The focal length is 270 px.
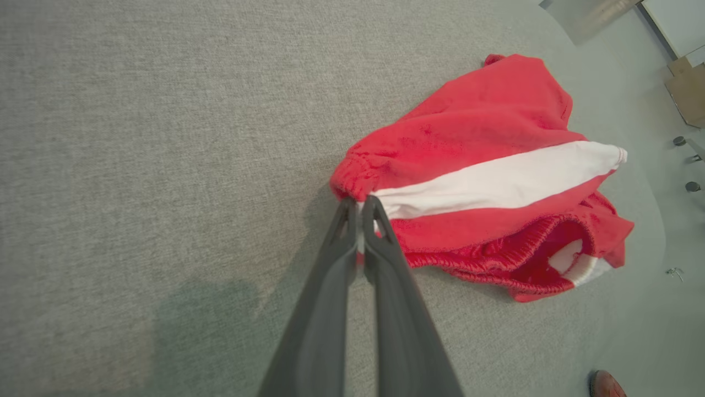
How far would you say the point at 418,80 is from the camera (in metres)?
0.222

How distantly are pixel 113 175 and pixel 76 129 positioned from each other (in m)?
0.028

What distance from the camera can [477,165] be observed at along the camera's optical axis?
0.170 meters

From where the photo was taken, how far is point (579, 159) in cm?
22.6

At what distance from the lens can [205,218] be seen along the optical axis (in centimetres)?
12.8

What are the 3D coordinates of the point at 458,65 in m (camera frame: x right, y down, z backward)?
(0.100, -0.118, -0.254)

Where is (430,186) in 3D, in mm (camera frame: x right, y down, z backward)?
(42, -2, -144)

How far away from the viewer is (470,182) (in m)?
0.159

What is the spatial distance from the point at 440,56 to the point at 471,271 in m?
0.194

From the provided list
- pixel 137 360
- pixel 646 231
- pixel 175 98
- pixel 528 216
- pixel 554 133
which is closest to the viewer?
pixel 137 360

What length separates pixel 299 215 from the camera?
0.480 ft

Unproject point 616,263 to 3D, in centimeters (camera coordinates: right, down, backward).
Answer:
(21.9, 6.1, -21.5)

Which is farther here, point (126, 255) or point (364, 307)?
point (364, 307)

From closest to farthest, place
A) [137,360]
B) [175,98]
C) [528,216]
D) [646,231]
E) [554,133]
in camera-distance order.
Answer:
[137,360]
[175,98]
[528,216]
[554,133]
[646,231]

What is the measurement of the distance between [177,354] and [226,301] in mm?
27

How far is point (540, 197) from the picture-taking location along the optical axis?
0.604ft

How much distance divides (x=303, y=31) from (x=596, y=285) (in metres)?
0.352

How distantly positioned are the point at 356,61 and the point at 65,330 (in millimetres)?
215

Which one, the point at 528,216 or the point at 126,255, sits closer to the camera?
the point at 126,255

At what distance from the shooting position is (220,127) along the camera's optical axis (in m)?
0.144

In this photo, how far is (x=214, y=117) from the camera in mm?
144

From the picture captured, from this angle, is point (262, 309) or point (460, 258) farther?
point (460, 258)

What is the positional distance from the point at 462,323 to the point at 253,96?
19.3 cm
